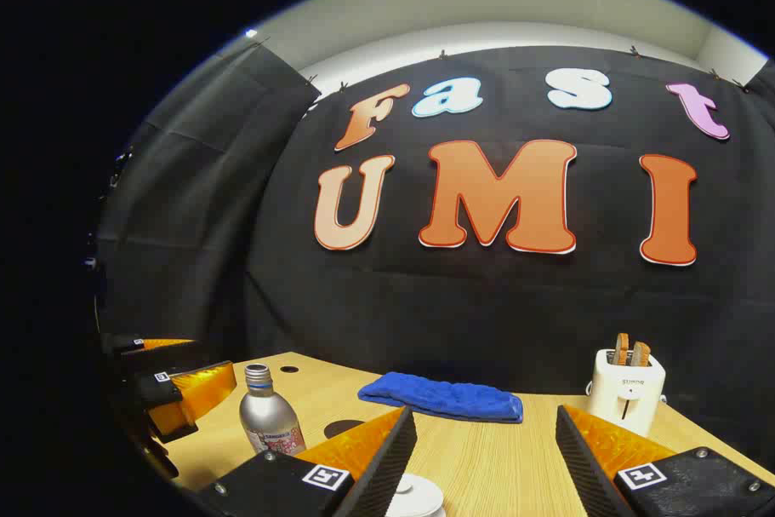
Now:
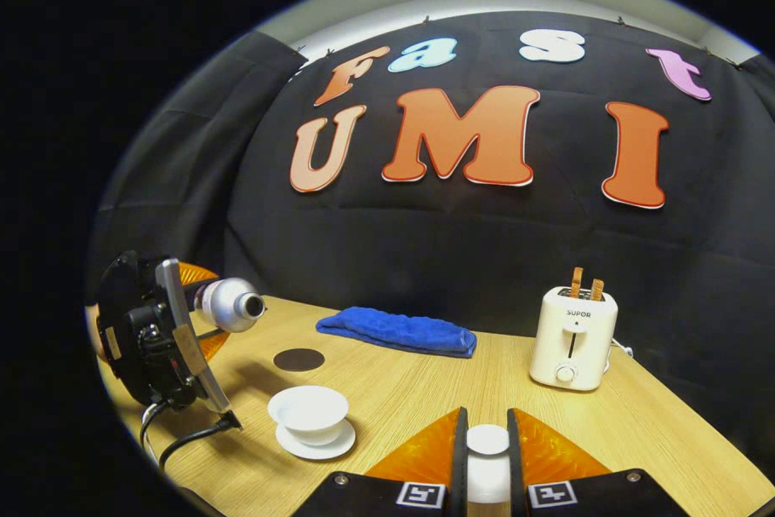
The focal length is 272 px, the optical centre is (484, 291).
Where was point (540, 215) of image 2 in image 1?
[583, 279]
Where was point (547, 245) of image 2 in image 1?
[590, 309]
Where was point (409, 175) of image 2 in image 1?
[449, 240]
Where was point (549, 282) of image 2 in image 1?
[590, 344]
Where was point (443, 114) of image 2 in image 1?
[480, 172]
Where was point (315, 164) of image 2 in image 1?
[342, 220]
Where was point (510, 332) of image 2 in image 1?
[547, 391]
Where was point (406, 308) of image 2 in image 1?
[442, 370]
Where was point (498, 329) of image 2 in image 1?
[542, 389]
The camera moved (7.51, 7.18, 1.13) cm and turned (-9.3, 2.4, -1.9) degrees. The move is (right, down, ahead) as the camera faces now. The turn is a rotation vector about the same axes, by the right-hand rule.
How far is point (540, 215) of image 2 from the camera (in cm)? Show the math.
Same point in image 1: (583, 279)
Lens distortion: too large to triangulate
Depth by eye ≈ 56.3 cm
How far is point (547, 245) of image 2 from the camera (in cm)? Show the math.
Same point in image 1: (590, 309)
Lens distortion: too large to triangulate
Depth by eye ≈ 58.2 cm
